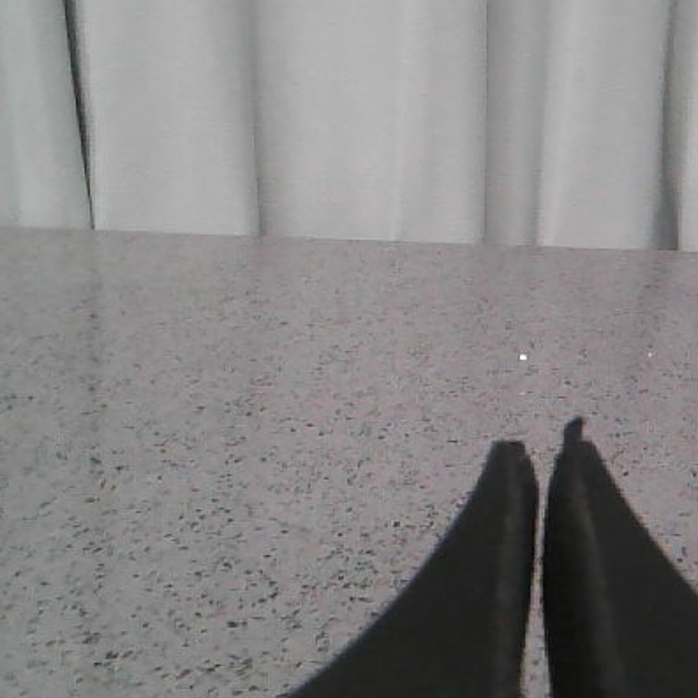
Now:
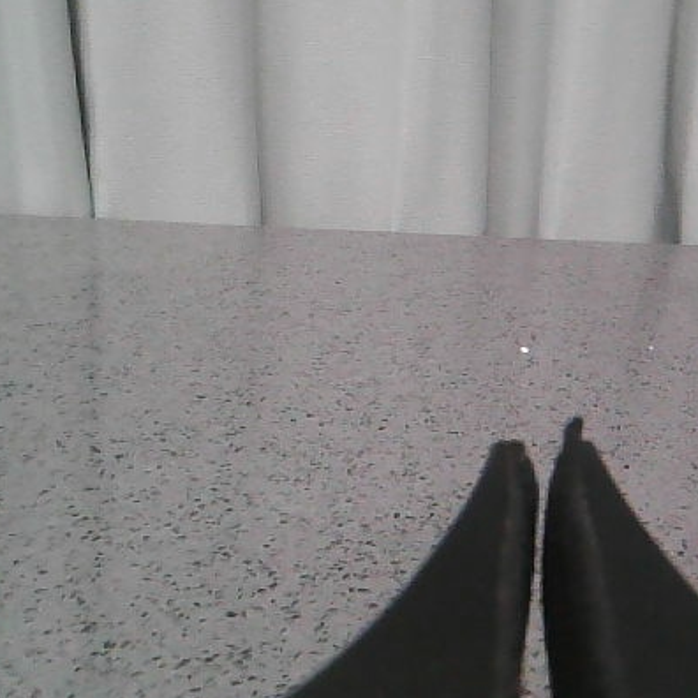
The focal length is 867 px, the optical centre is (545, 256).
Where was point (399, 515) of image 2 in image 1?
[399, 524]
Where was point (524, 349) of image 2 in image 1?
[523, 357]
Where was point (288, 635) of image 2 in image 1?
[289, 645]
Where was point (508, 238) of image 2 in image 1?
[506, 246]
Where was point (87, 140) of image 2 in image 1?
[86, 151]
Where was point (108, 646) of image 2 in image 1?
[110, 656]
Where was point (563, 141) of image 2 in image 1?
[560, 149]
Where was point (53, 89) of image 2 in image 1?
[52, 101]
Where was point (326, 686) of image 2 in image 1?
on the gripper
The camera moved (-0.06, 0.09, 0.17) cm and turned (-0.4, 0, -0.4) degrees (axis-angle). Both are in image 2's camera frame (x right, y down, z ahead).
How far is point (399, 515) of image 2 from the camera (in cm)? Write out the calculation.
Same point in image 1: (399, 524)
Lens distortion: small
With the camera's turn undone = (399, 524) rotated by (0.4, 0, 0.4) degrees = (397, 516)
Disparity in x = 397 − 399 = -2 px, too small to triangulate
Depth ≈ 30.9 cm
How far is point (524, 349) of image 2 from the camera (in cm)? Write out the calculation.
Same point in image 1: (523, 357)
Lens distortion: small
With the camera's turn undone = (523, 357) rotated by (0.4, 0, 0.4) degrees = (522, 351)
Disparity in x = 522 − 524 = -2 px, too small to triangulate
Depth ≈ 45.6 cm
